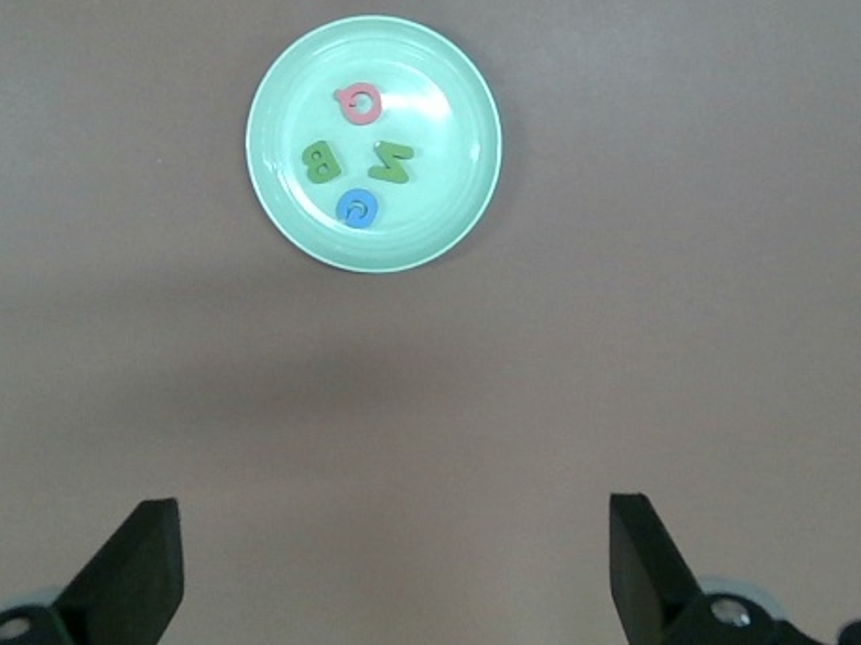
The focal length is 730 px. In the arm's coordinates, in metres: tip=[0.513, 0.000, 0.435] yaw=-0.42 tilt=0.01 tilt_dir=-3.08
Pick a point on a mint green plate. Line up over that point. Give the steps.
Mint green plate: at (374, 128)
Where the gripper would land: (431, 256)
Error right in the picture ~ -0.044 m
Error up in the picture ~ 0.102 m
Picture right, in the arm's axes = (cos(yaw), sin(yaw)) = (cos(-0.42), sin(-0.42)) = (0.913, -0.408)
Picture up, in the arm's axes = (-sin(yaw), cos(yaw)) = (0.408, 0.913)
Move = error right * picture right + error up * picture up = -0.044 * (0.913, -0.408) + 0.102 * (0.408, 0.913) = (0.001, 0.111) m
Goal = tip + move = (0.513, 0.000) + (0.001, 0.111) = (0.514, 0.111) m
Length of the move = sqrt(0.001**2 + 0.111**2) = 0.111 m
Lined up before the move (within 0.02 m)? 0.111 >= 0.02, so no
